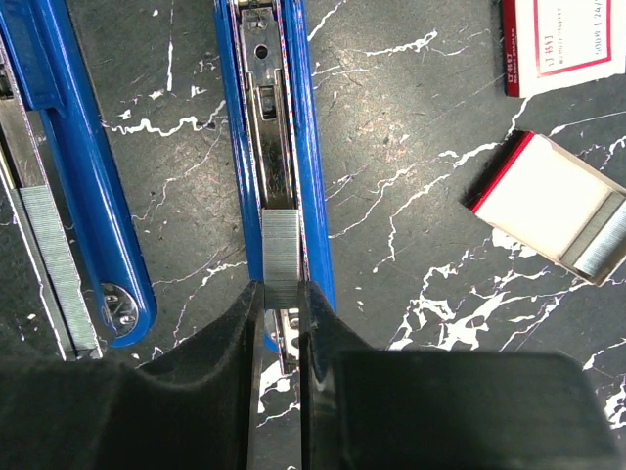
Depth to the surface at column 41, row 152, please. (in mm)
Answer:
139
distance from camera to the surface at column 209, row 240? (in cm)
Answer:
18.4
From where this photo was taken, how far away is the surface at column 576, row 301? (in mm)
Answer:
204
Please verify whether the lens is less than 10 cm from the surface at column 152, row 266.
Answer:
No.
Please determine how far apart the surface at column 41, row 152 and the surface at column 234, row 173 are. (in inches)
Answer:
2.7
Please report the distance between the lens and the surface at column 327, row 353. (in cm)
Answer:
8.1
